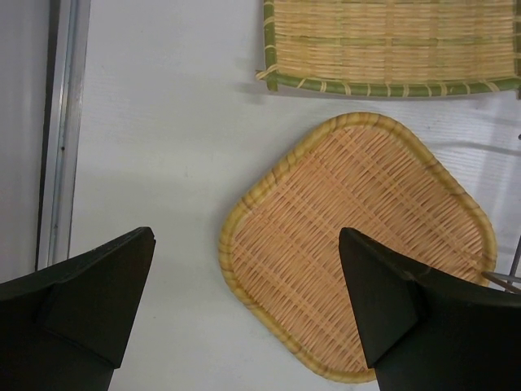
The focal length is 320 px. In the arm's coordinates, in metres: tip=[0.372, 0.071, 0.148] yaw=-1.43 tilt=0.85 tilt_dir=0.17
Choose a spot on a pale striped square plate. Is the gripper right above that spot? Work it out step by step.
Pale striped square plate: pixel (391, 41)
Going straight down, the gripper lands at: (260, 213)
Offset right in the picture: about 0.110 m
Offset up in the picture: about 0.142 m
Picture right, in the arm's axes = (cos(yaw), sin(yaw)) = (cos(-1.43), sin(-1.43)) = (0.140, -0.990)
Picture up, in the arm's axes = (-sin(yaw), cos(yaw)) = (0.990, 0.140)
Move = offset right * picture right + offset up * picture up = 0.110 * (0.140, -0.990) + 0.142 * (0.990, 0.140) = (0.156, -0.089) m
New position = tip + move = (0.372, 0.071) + (0.156, -0.089) = (0.528, -0.018) m
Length of the move = sqrt(0.156^2 + (-0.089)^2) = 0.180 m
Lined up (within 0.02 m)? 0.180 >= 0.02, so no
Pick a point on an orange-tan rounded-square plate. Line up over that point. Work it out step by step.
Orange-tan rounded-square plate: pixel (317, 236)
Going straight down, the gripper lands at: (260, 213)
Offset right in the picture: about 0.049 m
Offset up in the picture: about -0.022 m
Picture right, in the arm's axes = (cos(yaw), sin(yaw)) = (cos(-1.43), sin(-1.43)) = (0.140, -0.990)
Picture up, in the arm's axes = (-sin(yaw), cos(yaw)) = (0.990, 0.140)
Move = offset right * picture right + offset up * picture up = 0.049 * (0.140, -0.990) + (-0.022) * (0.990, 0.140) = (-0.015, -0.052) m
New position = tip + move = (0.372, 0.071) + (-0.015, -0.052) = (0.357, 0.019) m
Length of the move = sqrt((-0.015)^2 + (-0.052)^2) = 0.054 m
Lined up before the move (within 0.02 m)? 0.054 >= 0.02, so no
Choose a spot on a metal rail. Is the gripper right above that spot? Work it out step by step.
Metal rail: pixel (59, 130)
Going straight down, the gripper lands at: (260, 213)
Offset right in the picture: about -0.215 m
Offset up in the picture: about 0.083 m
Picture right, in the arm's axes = (cos(yaw), sin(yaw)) = (cos(-1.43), sin(-1.43)) = (0.140, -0.990)
Picture up, in the arm's axes = (-sin(yaw), cos(yaw)) = (0.990, 0.140)
Move = offset right * picture right + offset up * picture up = -0.215 * (0.140, -0.990) + 0.083 * (0.990, 0.140) = (0.052, 0.224) m
New position = tip + move = (0.372, 0.071) + (0.052, 0.224) = (0.424, 0.295) m
Length of the move = sqrt(0.052^2 + 0.224^2) = 0.230 m
Lined up (within 0.02 m)? 0.230 >= 0.02, so no
